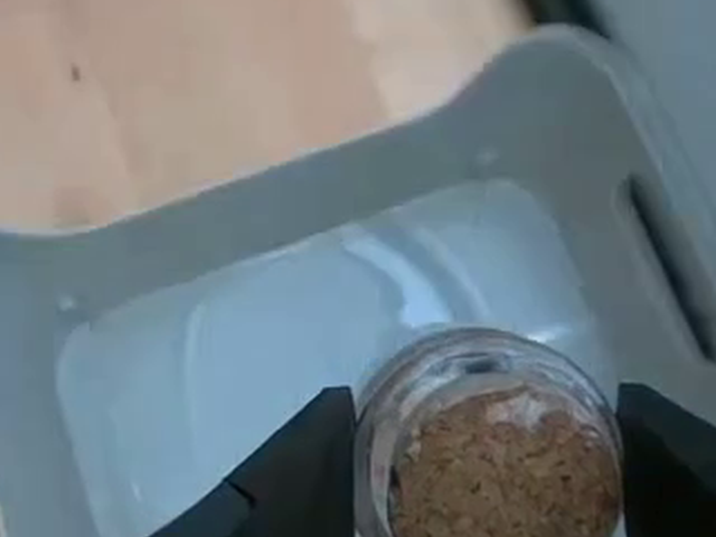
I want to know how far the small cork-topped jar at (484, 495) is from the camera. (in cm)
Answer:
9.0 centimeters
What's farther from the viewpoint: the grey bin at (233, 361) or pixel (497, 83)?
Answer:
The grey bin at (233, 361)
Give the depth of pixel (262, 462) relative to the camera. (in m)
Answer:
0.080 meters
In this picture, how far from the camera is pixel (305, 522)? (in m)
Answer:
0.072 meters
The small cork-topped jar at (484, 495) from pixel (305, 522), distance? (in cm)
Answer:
2.8 centimeters
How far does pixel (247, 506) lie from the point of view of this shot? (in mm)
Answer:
69 millimeters
